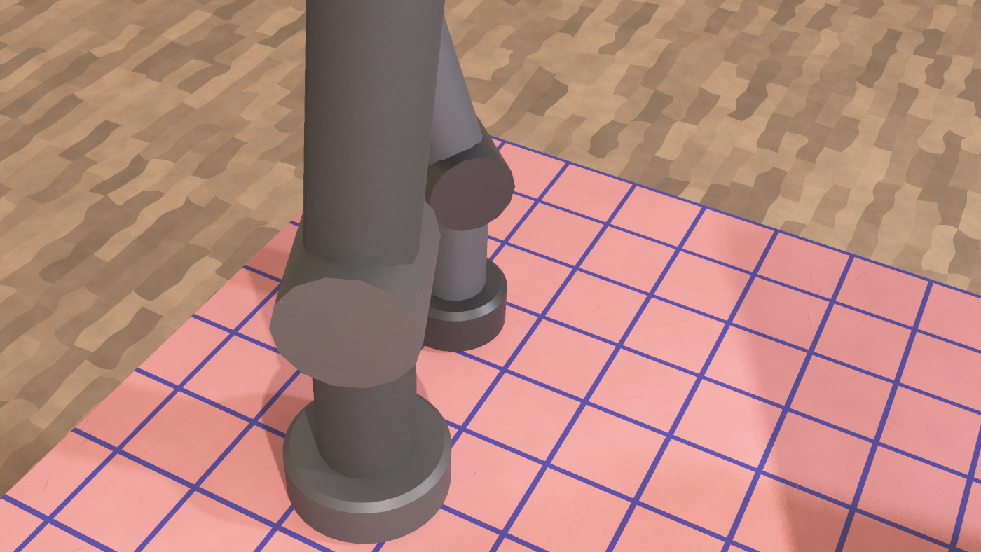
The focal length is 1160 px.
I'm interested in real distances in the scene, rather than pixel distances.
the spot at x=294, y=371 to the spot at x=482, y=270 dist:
0.13 meters
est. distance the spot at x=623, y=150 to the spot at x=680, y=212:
1.29 meters
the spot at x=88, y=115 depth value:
2.15 meters
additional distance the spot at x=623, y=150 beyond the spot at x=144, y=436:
1.45 meters
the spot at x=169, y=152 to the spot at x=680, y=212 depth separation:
1.22 meters
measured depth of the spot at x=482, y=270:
0.72 meters
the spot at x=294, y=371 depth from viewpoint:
0.72 meters
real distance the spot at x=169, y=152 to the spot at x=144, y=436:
1.48 meters
